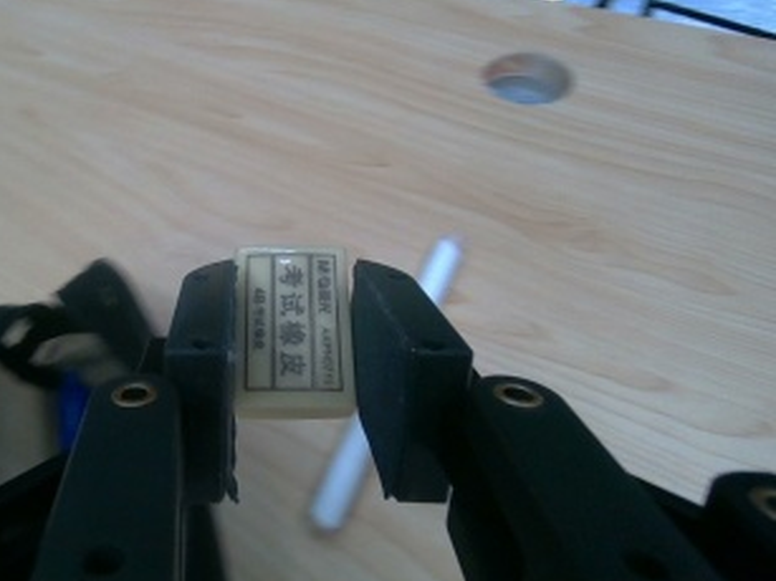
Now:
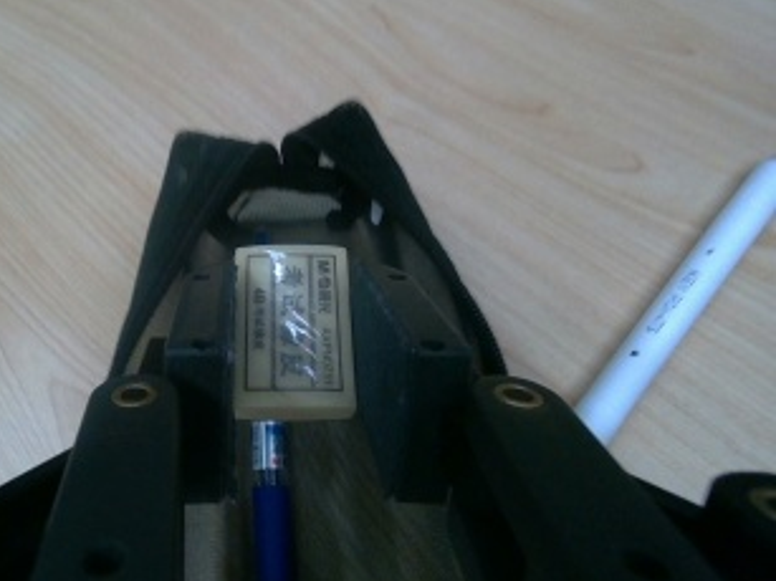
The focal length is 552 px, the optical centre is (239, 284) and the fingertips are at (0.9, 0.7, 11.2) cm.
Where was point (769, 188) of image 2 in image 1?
[445, 258]
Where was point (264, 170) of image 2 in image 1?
[52, 321]
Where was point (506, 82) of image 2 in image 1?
[260, 208]
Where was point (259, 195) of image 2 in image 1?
[66, 339]
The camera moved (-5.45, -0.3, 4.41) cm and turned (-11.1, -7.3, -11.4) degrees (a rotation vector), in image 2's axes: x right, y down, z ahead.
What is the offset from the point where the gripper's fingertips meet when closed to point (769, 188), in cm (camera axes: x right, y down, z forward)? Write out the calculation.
In image 1: (445, 258)
Lens distortion: small
With the camera's turn undone = (445, 258) rotated by (11.1, 7.3, 11.4) degrees = (547, 197)
Parallax in x = 547 − 769 = -222 px
Pixels from centre = 547 − 239 = 308 px
Depth = (focal length × move right − pixels from centre × move ahead) ÷ parallax = (552 × (-5.45) − 308 × 4.41) ÷ (-222) = (-3008.4 − 1358.28) ÷ (-222) = -4366.68 ÷ (-222) = 19.7 cm
Right of the camera ≈ 19.1 cm
Down from the camera ≈ -3.5 cm
Offset = (right, down, depth) − fingertips = (19.1, -3.5, 19.7) − (0.9, 0.7, 11.2) = (18.2, -4.2, 8.5) cm
Between the fingers? no
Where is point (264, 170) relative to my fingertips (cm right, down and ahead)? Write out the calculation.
In image 1: (52, 321)
Lens distortion: small
With the camera's turn undone = (52, 321) rotated by (11.1, 7.3, 11.4) degrees = (133, 185)
Parallax in x = 133 − 264 = -131 px
Pixels from centre = 133 − 239 = -106 px
Depth = (focal length × move right − pixels from centre × move ahead) ÷ parallax = (552 × (-5.45) − (-106) × 4.41) ÷ (-131) = (-3008.4 − (-467.46)) ÷ (-131) = -2540.94 ÷ (-131) = 19.4 cm
Right of the camera = (x − centre x) × depth ÷ focal length = (264 − 239) × 19.4 ÷ 552 = 0.9 cm
Down from the camera = (y − centre y) × depth ÷ focal length = (170 − 284) × 19.4 ÷ 552 = -4.0 cm
Offset = (right, down, depth) − fingertips = (0.9, -4.0, 19.4) − (0.9, 0.7, 11.2) = (0.0, -4.7, 8.2) cm
Between the fingers? no
